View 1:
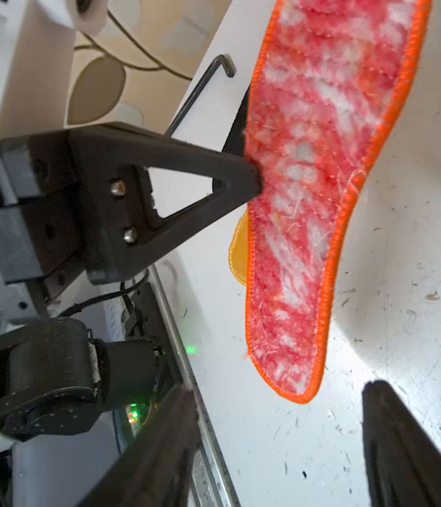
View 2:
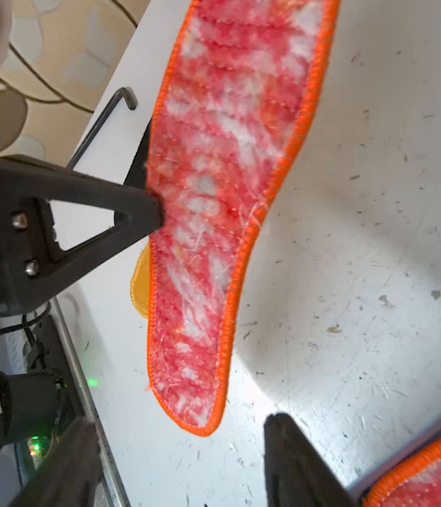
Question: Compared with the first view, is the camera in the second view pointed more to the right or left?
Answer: right

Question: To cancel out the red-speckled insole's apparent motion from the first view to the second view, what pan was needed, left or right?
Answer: left

